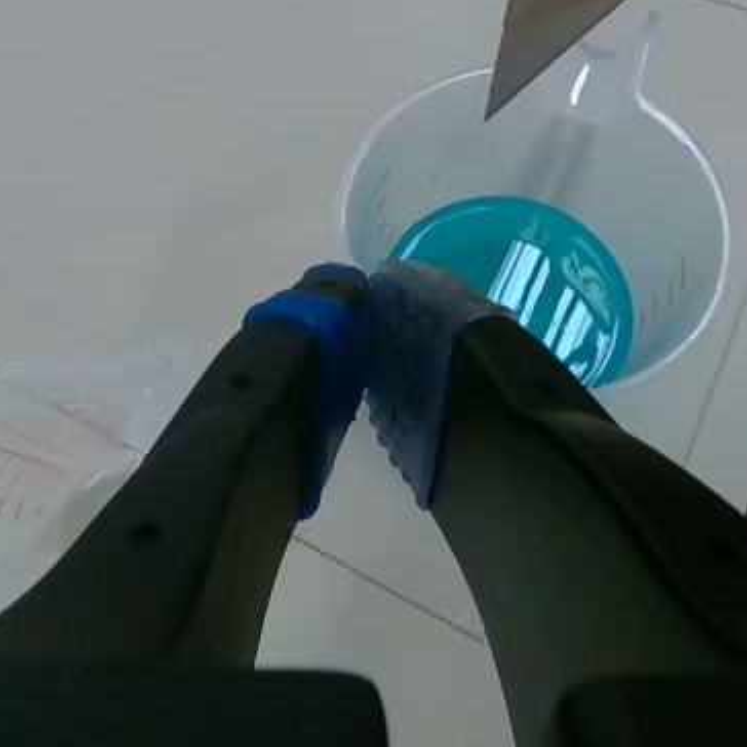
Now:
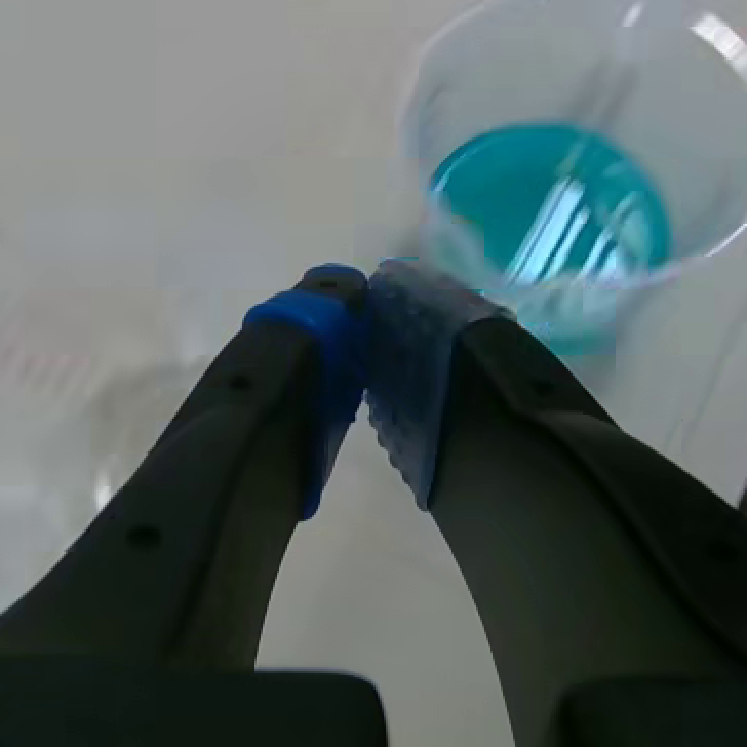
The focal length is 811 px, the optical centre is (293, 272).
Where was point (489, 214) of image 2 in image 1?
hidden
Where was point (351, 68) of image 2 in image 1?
[304, 137]
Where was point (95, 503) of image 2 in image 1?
hidden
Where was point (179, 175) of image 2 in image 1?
[136, 262]
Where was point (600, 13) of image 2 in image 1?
[544, 89]
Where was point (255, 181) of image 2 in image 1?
[213, 264]
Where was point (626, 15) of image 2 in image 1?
[571, 90]
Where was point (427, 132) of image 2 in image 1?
[378, 217]
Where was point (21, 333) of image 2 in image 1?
out of view
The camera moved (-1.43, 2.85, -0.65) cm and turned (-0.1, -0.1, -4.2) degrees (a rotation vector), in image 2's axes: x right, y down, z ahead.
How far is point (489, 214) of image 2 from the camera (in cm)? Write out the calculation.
Same point in image 1: hidden, so can't triangulate
Estimated depth ~ 26.7 cm
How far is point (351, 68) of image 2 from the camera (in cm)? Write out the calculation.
Same point in image 1: (304, 137)
Lens distortion: small
Corrected for the turn = (304, 137) rotated by (0.1, 0.1, 4.2) degrees = (315, 137)
Parallax in y = 137 - 68 = 69 px
Pixels from centre = 137 - 272 = -135 px
Depth = (focal length * move down - pixels from centre * move ahead) / parallax = (811 * 2.85 - (-135) * (-0.65)) / 69 = (2311.35 - 87.75) / 69 = 2223.6 / 69 = 32.2 cm
